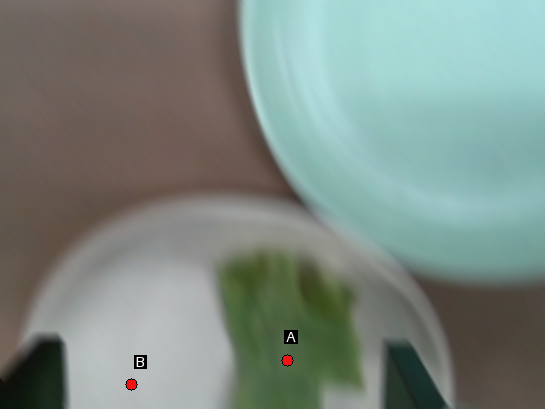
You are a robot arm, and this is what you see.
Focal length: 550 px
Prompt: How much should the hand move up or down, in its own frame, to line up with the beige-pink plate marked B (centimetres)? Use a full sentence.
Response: In gripper coordinates, the vertical delta from the gripper's pointing axis to the beige-pink plate marked B is 5.9 cm down.

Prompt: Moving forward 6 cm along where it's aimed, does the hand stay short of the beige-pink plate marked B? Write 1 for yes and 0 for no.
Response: 1

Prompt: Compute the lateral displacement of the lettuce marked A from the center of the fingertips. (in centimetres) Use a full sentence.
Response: The TCP must translate sideways to align with the lettuce marked A, by 2.3 cm right.

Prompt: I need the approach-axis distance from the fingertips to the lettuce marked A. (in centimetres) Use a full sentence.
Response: Ignoring sideways offset, the lettuce marked A is ahead of the fingertips along the tool axis by 9.0 cm.

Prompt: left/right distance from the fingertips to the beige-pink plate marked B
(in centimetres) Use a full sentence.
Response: Centering the tool tip on the beige-pink plate marked B calls for a sideways translation of 5.5 cm left.

